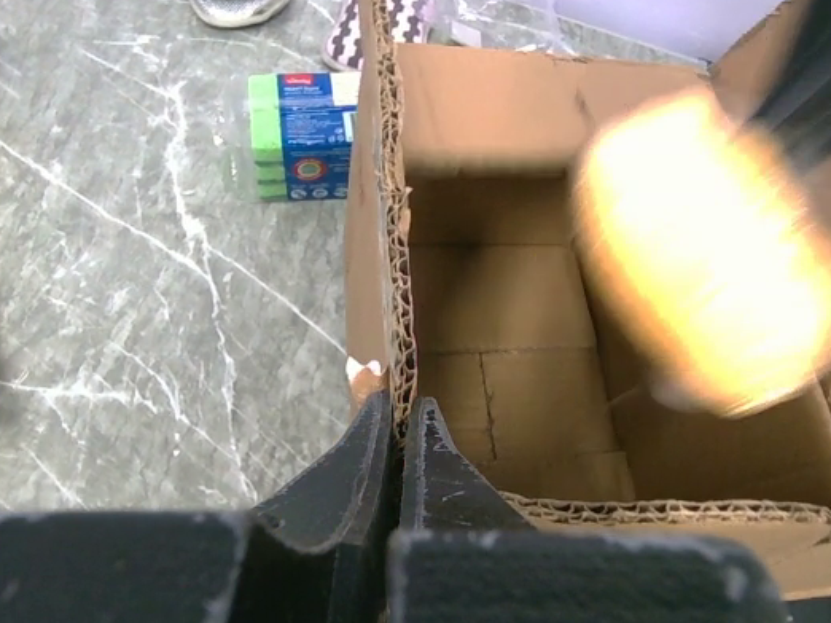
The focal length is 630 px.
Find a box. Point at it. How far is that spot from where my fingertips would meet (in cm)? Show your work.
Where the fingertips would meet: pixel (407, 411), depth ≈ 14.9 cm
Box: pixel (301, 110), depth ≈ 45.0 cm
Forward = object depth - fingertip depth = 45.0 - 14.9 = 30.1 cm
Right of the fingertips ≈ -8.9 cm
Down from the fingertips ≈ -18.1 cm
Total distance = √(forward² + right² + down²) = √(30.1² + (-8.9)² + (-18.1)²) = 36.2 cm
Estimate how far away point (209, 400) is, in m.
0.418
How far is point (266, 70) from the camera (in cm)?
55.1
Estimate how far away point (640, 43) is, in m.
0.632
